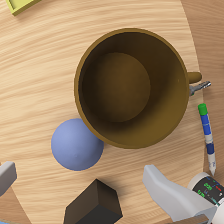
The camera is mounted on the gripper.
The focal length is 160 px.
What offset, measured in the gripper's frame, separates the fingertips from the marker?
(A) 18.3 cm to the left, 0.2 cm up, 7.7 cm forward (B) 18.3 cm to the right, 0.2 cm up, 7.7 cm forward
B
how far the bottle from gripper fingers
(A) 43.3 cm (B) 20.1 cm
B
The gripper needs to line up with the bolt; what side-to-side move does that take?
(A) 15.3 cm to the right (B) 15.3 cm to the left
A
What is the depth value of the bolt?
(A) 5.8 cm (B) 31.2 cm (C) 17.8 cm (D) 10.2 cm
C
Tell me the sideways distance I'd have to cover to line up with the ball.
0.3 cm to the left.
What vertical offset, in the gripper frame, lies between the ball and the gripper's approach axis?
1.5 cm up.
